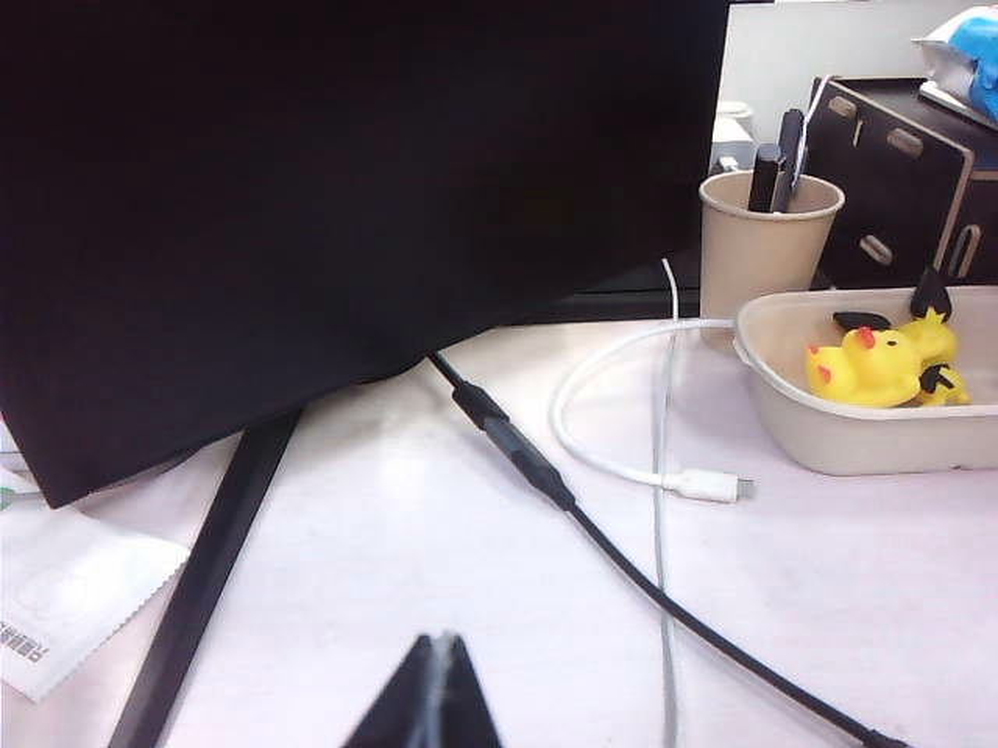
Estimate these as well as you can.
left or right of the jaws: the yellow duck near (875, 366)
Right
If the end effector travels 51 centimetres straight along where it's pointed, does it stop short of the yellow duck near (875, 366)? Return a boolean.
False
